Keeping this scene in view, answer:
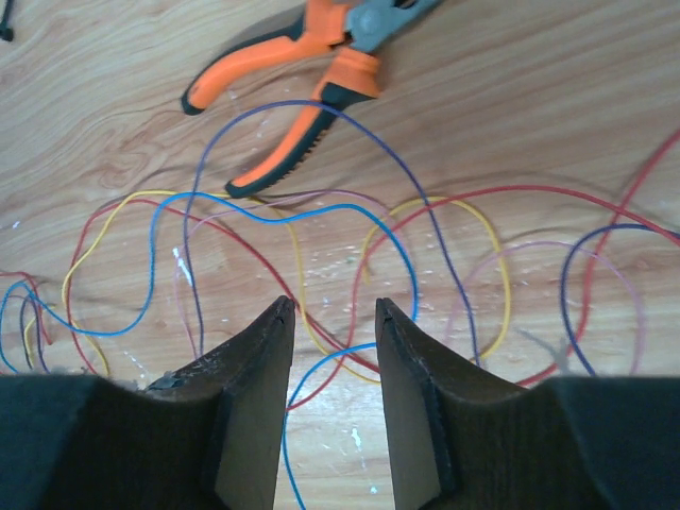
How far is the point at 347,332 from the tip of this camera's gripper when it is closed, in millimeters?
73

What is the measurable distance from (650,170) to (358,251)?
0.402 feet

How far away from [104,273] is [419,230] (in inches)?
8.52

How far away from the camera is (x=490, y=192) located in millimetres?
176

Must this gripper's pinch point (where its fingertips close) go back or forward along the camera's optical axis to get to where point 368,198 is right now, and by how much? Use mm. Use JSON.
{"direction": "forward", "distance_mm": 48}

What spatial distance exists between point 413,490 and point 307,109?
0.489ft

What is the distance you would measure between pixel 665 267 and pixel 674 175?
0.035 m

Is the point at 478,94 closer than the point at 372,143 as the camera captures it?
Yes

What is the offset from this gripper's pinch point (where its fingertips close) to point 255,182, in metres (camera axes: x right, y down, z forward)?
(-0.033, -0.053, 0.050)

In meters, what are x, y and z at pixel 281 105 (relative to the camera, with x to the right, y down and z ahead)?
(-0.028, -0.072, 0.203)

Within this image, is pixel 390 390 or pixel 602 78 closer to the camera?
pixel 390 390

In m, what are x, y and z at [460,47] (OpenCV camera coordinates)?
(0.050, -0.084, 0.167)

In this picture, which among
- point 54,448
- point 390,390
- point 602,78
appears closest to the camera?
point 54,448

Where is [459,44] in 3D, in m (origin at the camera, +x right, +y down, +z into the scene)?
(0.050, -0.085, 0.167)

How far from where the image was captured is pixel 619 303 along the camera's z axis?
6.56 inches

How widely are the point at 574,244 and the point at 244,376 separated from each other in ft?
0.486

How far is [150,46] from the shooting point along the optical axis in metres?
0.224

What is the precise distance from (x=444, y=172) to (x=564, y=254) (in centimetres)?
6.0

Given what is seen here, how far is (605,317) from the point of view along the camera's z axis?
0.170 metres

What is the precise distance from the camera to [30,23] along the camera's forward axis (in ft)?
0.829

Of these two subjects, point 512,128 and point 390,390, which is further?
point 512,128

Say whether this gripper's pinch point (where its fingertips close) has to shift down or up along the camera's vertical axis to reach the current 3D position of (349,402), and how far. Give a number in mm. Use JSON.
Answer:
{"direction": "down", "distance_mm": 63}

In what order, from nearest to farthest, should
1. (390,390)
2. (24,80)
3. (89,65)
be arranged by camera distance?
(390,390)
(89,65)
(24,80)

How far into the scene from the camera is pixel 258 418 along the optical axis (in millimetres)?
82

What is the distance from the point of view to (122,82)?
0.236 m

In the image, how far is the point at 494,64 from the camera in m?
0.164

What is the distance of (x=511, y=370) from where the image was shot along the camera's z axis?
0.622 feet
